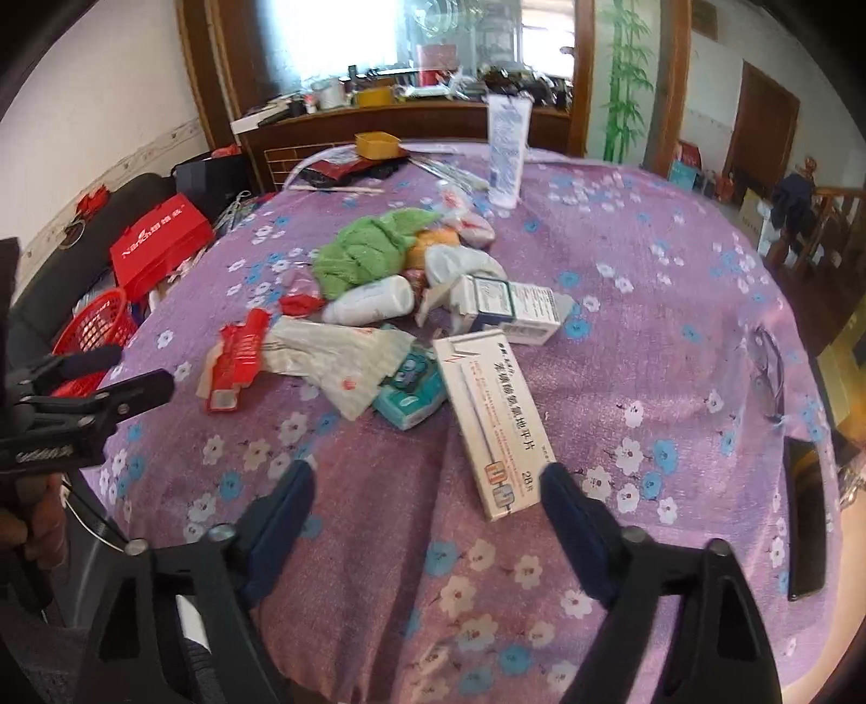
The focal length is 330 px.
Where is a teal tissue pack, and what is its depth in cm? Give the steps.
Position in the image: (414, 388)
Edges: (394, 375), (438, 409)
Apparent span = √((438 − 394)² + (409 − 375)²) = 56 px
Physical span ≈ 3.7 cm
Distance from the camera = focal length × physical span / apparent span = 330 × 3.7 / 56 = 21.8 cm
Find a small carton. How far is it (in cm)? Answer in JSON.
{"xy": [514, 309], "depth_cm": 22.8}
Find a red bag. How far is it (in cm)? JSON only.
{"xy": [160, 244], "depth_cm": 72.0}
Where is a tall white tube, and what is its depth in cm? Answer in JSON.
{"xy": [506, 155], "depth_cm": 35.4}
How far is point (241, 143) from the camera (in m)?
0.973
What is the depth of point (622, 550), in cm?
6.4
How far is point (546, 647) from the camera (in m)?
0.132
